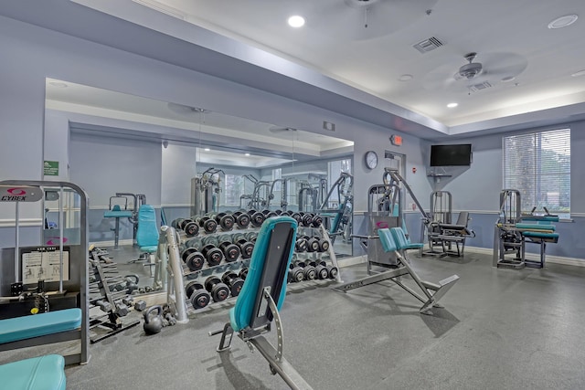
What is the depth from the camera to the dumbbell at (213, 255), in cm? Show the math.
Edge pixels: (207, 244), (218, 264)
Real span across the view: about 24.3 cm
Span in pixels = sqrt((218 - 207)^2 + (264 - 244)^2) = 23 px
Focal length: about 290 px
Distance = focal length * real span / span in pixels = 290 * 24.3 / 23 = 306.4 cm
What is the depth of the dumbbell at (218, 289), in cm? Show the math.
Edge pixels: (210, 276), (224, 300)
Real span across the view: about 28.2 cm
Span in pixels = sqrt((224 - 210)^2 + (300 - 276)^2) = 28 px
Distance = focal length * real span / span in pixels = 290 * 28.2 / 28 = 292.1 cm
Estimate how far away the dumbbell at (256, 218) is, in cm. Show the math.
Edge pixels: (249, 218), (265, 218)
Real span across the view: about 20.4 cm
Span in pixels = 265 - 249 = 16 px
Distance = focal length * real span / span in pixels = 290 * 20.4 / 16 = 369.8 cm
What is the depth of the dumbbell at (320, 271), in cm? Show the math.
Edge pixels: (318, 260), (318, 279)
Real span across the view: about 25.5 cm
Span in pixels = 279 - 260 = 19 px
Distance = focal length * real span / span in pixels = 290 * 25.5 / 19 = 389.2 cm
